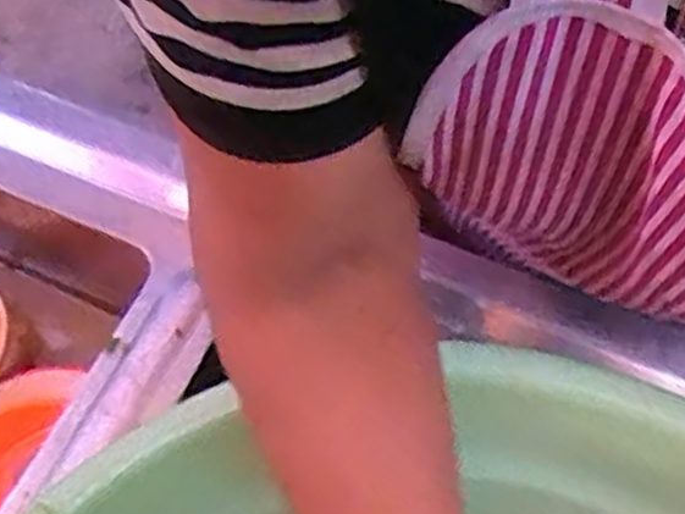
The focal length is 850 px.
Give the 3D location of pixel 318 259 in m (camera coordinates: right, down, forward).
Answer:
(-0.007, 0.000, 0.279)

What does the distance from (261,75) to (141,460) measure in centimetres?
24.7

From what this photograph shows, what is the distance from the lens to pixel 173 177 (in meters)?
0.503

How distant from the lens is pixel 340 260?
28.2 centimetres

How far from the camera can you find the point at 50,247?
2.519 ft

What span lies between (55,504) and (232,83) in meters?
0.256

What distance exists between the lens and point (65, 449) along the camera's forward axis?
439 millimetres

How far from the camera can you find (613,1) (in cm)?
18.3

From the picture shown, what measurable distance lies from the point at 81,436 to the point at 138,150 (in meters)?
0.168

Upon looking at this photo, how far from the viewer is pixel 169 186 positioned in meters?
0.498

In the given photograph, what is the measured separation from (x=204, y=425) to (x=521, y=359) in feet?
0.501

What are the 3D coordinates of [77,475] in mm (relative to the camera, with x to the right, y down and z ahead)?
(-118, 98, 408)

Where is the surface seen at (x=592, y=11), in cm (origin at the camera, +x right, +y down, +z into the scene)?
(5.8, -5.7, 18.9)

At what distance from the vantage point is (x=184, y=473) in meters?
0.423

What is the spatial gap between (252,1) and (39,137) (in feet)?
1.220

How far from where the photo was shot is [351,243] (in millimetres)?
278

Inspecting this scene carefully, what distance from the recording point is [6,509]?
0.432m
